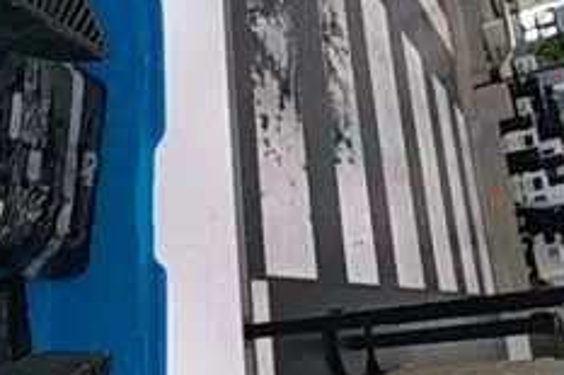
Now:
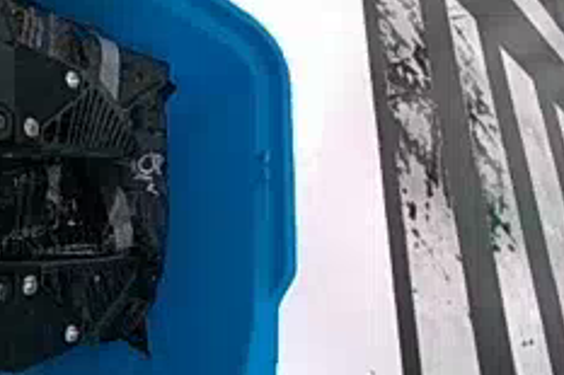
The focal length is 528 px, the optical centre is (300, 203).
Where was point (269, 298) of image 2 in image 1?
[149, 144]
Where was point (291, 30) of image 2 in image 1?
out of view
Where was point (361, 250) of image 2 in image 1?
[208, 131]
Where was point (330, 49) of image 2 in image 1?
out of view
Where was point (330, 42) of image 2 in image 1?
out of view
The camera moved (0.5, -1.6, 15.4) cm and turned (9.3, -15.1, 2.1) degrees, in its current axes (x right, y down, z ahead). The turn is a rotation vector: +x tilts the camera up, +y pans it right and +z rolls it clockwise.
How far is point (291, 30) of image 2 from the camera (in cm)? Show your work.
Match in image 1: out of view, so can't triangulate
Depth ≈ 37.1 cm
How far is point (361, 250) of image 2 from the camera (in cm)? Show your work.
Match in image 1: (208, 131)
Lens distortion: small
With the camera's turn undone = (208, 131) rotated by (-9.3, 15.1, -2.1) degrees = (348, 219)
Shift in y = 219 − 250 = -31 px
Pixels from centre = 219 − 203 = 16 px
Depth = (focal length × move down − pixels from centre × move ahead) / shift = (528 × (-1.6) − 16 × 15.4) / (-31) = (-844.8 − 246.4) / (-31) = -1091.2 / (-31) = 35.2 cm
